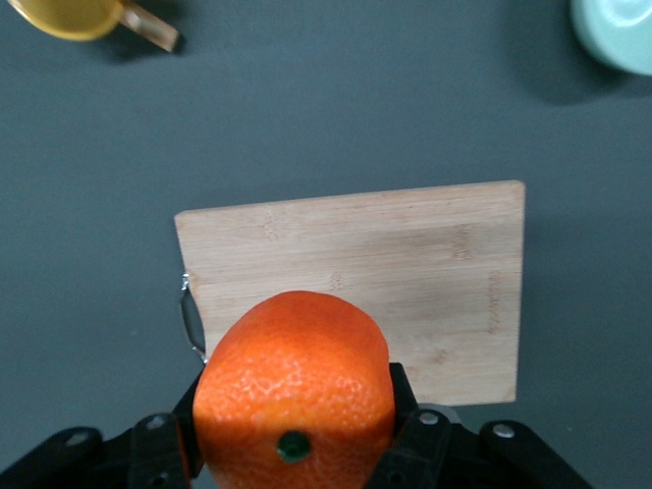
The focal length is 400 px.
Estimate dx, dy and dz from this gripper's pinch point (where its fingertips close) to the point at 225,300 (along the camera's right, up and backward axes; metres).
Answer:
(-0.096, 0.010, -0.241)

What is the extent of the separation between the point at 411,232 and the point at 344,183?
7.8 centimetres

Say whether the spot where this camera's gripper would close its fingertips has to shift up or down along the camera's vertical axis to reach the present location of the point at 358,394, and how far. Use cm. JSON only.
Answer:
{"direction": "up", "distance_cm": 2.0}

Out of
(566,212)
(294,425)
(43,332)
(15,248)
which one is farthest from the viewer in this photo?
(43,332)

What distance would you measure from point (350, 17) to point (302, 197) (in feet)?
0.531

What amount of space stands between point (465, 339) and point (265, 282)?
213mm

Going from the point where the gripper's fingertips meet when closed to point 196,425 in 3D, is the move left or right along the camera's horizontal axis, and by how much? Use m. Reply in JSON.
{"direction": "left", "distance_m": 0.030}

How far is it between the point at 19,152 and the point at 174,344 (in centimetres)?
24.5

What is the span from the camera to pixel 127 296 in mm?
422

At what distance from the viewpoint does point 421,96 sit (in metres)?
0.353

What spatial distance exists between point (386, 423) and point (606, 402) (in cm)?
45.1

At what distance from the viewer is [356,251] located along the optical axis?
0.383 m

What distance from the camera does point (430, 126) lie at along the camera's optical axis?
0.360 meters

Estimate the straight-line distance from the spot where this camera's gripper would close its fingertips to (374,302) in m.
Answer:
0.241

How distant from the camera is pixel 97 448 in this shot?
10.7 cm

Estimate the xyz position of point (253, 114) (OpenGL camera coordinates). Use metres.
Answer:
(-0.070, 0.124, -0.363)

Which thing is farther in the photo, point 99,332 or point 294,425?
point 99,332

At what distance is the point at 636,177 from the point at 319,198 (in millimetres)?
297

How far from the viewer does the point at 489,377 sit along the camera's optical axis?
1.378 ft

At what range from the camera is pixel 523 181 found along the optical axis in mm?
371

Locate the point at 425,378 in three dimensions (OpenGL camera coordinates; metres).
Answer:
(0.103, -0.139, -0.423)

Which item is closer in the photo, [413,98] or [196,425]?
[196,425]

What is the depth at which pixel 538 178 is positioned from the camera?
37.0cm

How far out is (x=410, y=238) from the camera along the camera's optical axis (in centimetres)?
37.7

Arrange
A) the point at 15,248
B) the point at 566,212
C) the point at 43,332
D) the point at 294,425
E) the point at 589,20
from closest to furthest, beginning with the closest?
the point at 294,425 < the point at 589,20 < the point at 566,212 < the point at 15,248 < the point at 43,332

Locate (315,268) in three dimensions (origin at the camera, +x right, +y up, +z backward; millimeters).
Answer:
(-13, -19, -390)
